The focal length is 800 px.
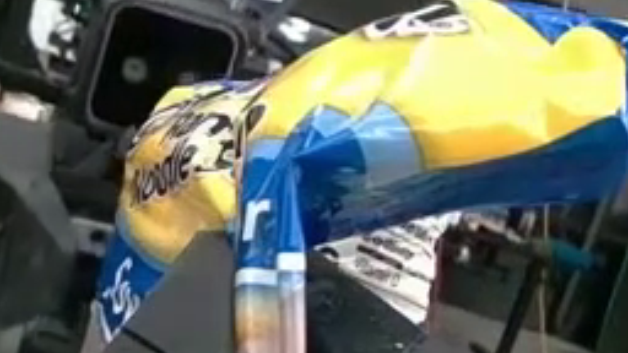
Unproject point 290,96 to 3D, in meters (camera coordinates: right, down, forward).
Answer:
(-0.003, -0.010, 0.101)

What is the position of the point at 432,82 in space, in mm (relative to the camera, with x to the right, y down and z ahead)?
(14, -11, 99)

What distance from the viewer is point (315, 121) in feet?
0.313

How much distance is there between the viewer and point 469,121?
0.097 m

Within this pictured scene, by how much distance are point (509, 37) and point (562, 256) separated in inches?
200.96

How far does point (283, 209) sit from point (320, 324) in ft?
0.048

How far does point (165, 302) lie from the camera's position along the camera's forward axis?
0.082 meters

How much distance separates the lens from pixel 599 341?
198.71 inches

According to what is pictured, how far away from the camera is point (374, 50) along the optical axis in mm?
103

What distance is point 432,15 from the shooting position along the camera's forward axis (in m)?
0.108

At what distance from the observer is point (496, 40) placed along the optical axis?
10.5 cm

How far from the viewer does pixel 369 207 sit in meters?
0.098

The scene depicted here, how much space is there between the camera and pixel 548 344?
17.004 ft

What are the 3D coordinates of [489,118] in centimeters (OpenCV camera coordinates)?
(2.0, -0.7, 9.8)
